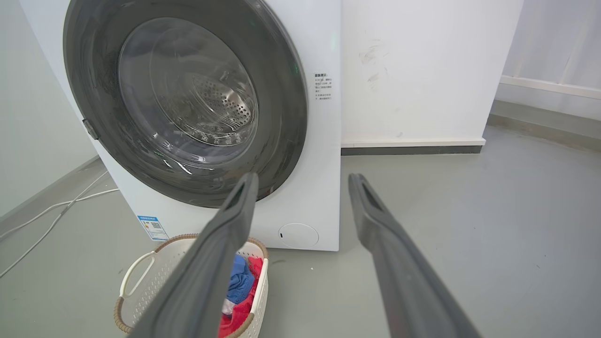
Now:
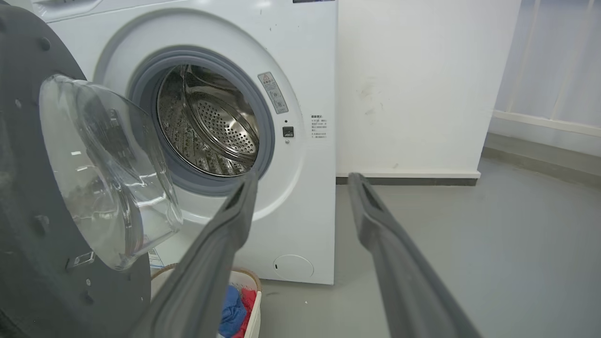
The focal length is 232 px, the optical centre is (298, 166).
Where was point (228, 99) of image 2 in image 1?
[224, 70]
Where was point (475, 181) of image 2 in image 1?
[480, 148]
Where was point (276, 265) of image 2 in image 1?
[281, 234]
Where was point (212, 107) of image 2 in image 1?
[208, 77]
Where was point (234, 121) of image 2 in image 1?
[231, 92]
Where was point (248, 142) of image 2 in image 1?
[246, 114]
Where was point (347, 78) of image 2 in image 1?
[349, 41]
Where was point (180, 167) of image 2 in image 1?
[179, 139]
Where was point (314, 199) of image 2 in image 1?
[319, 166]
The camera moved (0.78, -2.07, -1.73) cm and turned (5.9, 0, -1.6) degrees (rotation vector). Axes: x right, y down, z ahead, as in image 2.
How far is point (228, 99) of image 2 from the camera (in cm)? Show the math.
In image 1: (224, 70)
Lens distortion: small
Without the rotation = (224, 70) rotated by (-5.9, 0, 1.6) degrees = (229, 95)
Shift in y = 95 - 99 = -4 px, too small to triangulate
Depth ~ 85.7 cm
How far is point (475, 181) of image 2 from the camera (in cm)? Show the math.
In image 1: (480, 148)
Lens distortion: small
Without the rotation = (480, 148) rotated by (-5.9, 0, 1.6) degrees = (480, 177)
Shift in x = 480 - 475 = 5 px, too small to triangulate
Depth ~ 108.9 cm
